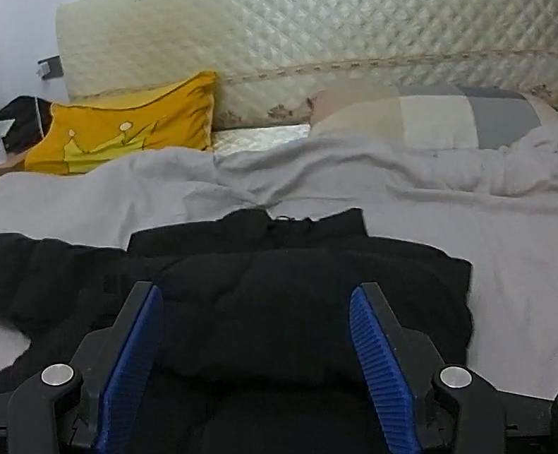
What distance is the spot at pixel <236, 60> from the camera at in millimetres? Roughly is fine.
1240 millimetres
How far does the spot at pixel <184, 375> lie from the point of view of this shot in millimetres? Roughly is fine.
441 millimetres
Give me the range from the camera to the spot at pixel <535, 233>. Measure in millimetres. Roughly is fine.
604 millimetres
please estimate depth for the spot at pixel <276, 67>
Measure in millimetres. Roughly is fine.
1231 millimetres
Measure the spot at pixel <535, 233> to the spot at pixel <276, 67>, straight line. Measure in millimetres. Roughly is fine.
898 millimetres
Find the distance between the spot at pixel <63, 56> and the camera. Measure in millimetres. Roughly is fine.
1343 millimetres
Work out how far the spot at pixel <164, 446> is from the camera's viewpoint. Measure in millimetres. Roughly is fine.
356 millimetres
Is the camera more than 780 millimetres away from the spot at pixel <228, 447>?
no
